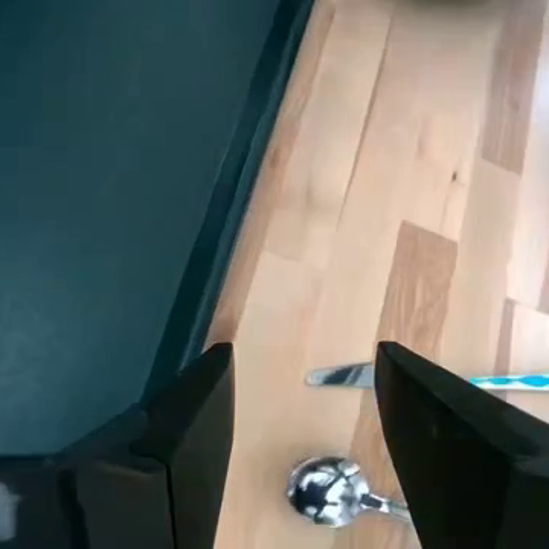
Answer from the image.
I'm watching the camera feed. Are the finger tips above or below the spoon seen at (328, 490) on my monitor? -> Above
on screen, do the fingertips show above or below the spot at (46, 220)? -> Below
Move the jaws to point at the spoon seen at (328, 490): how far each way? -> 2.3 centimeters right; 14.4 centimeters down
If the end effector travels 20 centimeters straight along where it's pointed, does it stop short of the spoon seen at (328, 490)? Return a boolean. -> False
